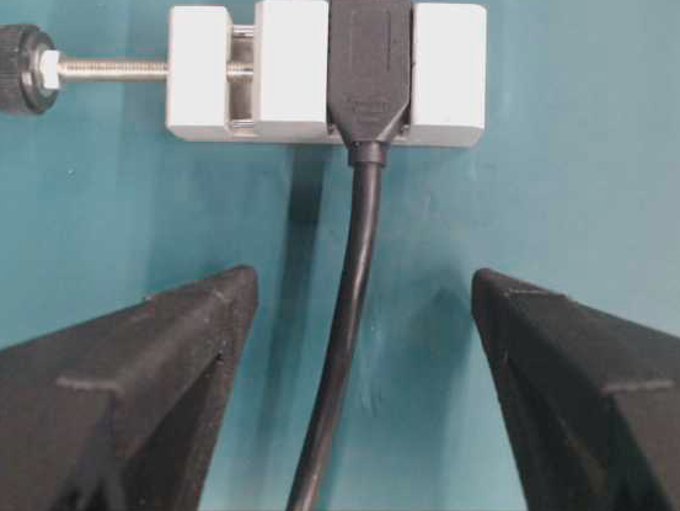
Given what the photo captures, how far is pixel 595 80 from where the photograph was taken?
6.64 inches

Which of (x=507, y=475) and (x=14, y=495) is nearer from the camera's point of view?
(x=14, y=495)

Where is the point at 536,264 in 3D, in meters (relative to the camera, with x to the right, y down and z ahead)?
(0.042, 0.002, 0.166)

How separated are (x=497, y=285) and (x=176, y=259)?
0.07 metres

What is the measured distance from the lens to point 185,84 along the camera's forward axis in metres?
0.15

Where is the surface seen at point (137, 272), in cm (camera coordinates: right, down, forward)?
(-4.3, 0.4, 16.6)

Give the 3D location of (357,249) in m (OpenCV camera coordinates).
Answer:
(0.003, -0.001, 0.147)

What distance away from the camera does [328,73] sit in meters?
0.15

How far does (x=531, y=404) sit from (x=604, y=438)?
0.131ft

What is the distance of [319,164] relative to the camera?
6.60 inches

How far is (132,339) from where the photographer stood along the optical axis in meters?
0.10

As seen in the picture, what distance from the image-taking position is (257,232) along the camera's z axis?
166 mm

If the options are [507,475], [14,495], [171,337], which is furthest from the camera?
[507,475]

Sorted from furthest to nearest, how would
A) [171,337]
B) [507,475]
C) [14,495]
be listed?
1. [507,475]
2. [171,337]
3. [14,495]

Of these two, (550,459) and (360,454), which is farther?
(360,454)

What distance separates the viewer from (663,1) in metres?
0.17

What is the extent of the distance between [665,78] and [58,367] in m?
0.14

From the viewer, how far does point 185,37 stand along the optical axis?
0.15 metres

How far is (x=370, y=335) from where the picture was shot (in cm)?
16.5

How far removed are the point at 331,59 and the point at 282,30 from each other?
1.1cm

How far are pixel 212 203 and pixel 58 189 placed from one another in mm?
33

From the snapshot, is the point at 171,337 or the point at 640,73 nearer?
the point at 171,337

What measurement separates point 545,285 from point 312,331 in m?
0.05
